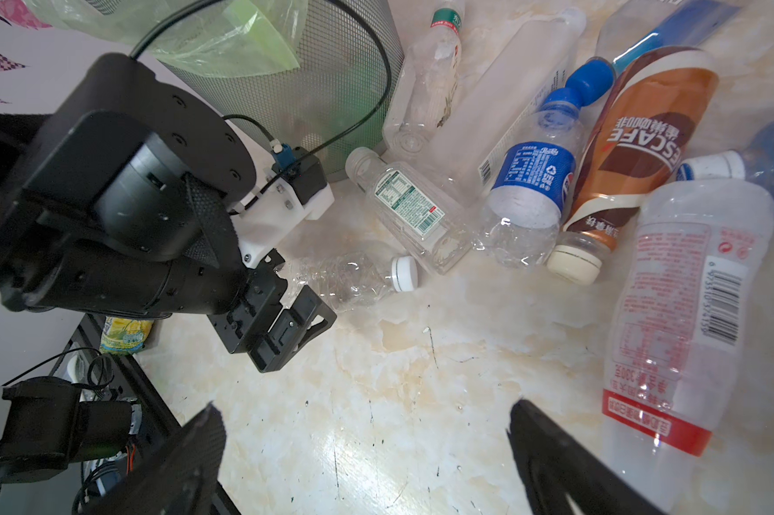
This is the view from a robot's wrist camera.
In this wrist camera shot, should the plastic bottle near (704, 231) be moved to the right or to the left to line up with the gripper?
Left.
Hey, if I nudge the gripper 20 cm forward, are the fingertips going to end up past the plastic bottle? Answer yes or no.
Yes.
which way must the blue cap near (593, 79) travel sideways to end up centred in the photo?
Left.
Is the plastic bottle at a smaller or larger distance from the camera than the blue cap near (593, 79)? Say closer or farther.
Closer.
To put the plastic bottle at the blue cap near (593, 79), which way in the frame must it move? Answer with up or down.
Up.
